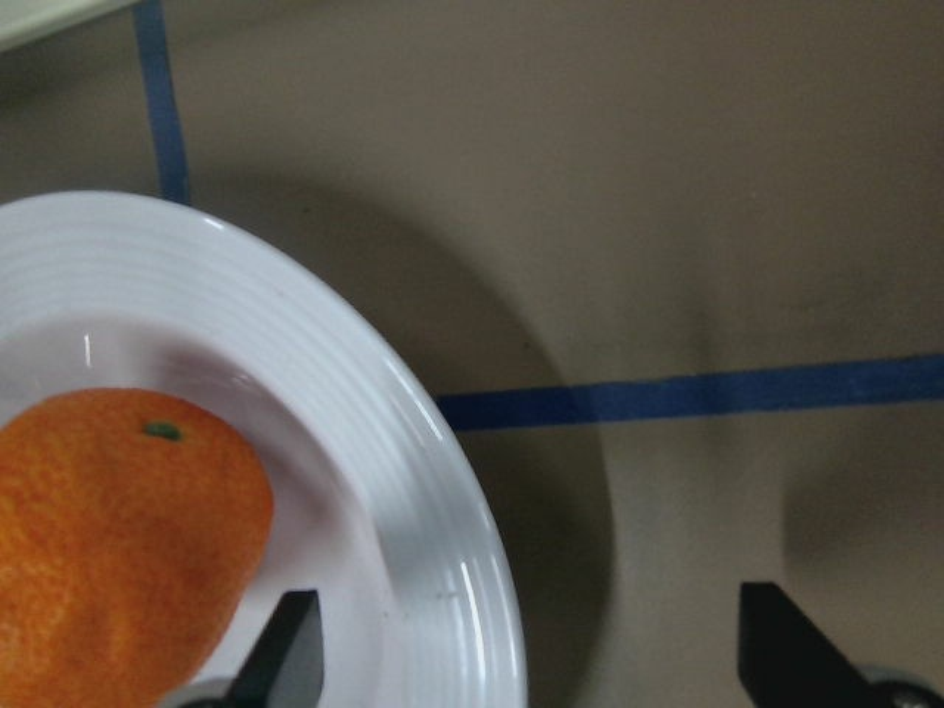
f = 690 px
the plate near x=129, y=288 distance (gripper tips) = 4.9 in
